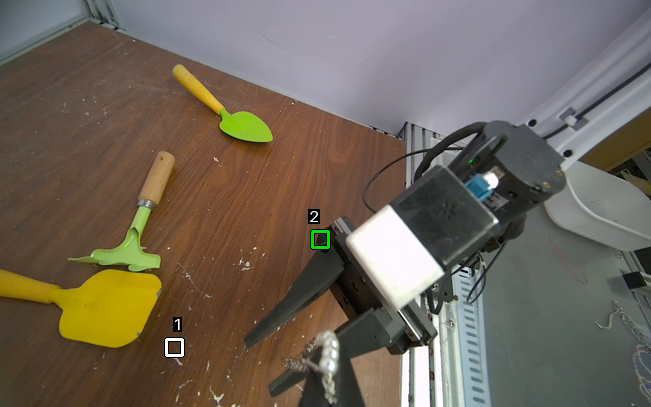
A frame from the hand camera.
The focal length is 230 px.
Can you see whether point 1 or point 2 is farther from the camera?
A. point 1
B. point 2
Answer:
A
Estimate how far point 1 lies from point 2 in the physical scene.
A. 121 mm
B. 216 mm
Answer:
B
